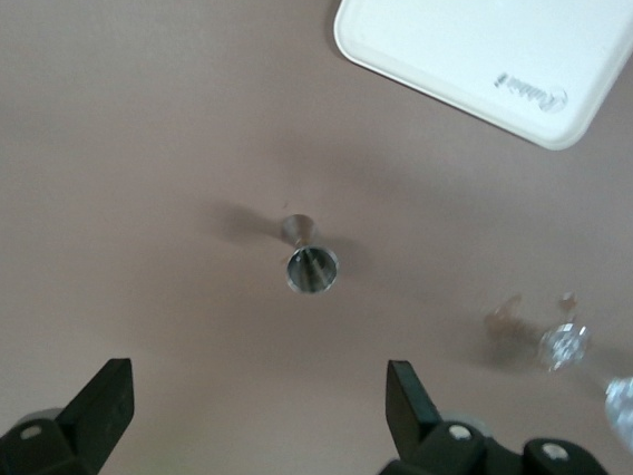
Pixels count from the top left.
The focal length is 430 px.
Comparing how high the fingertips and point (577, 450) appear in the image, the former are higher.
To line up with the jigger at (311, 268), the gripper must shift right.
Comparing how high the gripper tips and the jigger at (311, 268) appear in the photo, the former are lower.
